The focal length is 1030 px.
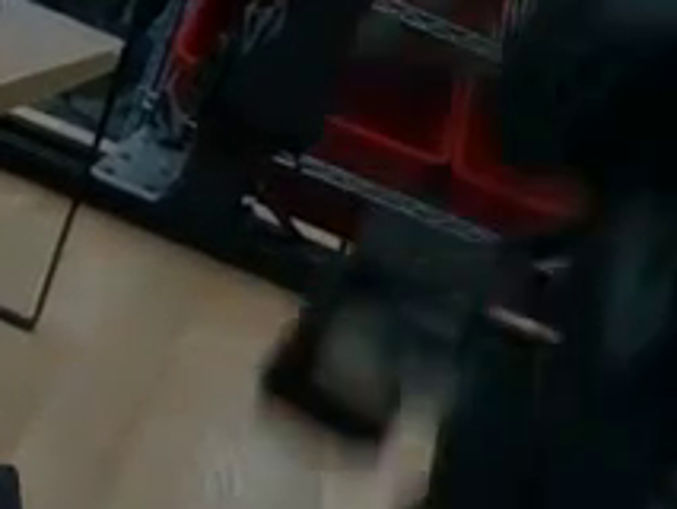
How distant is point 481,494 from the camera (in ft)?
0.641

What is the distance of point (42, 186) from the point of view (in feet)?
2.322

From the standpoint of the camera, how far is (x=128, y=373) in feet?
1.653

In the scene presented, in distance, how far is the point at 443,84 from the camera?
89.19 inches

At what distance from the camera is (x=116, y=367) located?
50.2 cm

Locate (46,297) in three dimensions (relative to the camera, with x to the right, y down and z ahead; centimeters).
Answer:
(-15.7, 2.3, 53.9)

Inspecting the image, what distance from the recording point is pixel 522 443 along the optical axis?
0.194 m

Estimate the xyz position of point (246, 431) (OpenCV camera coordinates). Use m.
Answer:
(-0.046, 0.087, 0.499)

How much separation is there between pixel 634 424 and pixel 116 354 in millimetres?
349

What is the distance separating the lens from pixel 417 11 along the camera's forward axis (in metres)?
2.214

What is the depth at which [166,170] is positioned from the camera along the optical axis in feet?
2.564

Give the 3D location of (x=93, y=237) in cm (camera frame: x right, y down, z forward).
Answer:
(-15.8, -1.1, 65.6)

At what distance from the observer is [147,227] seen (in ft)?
2.363
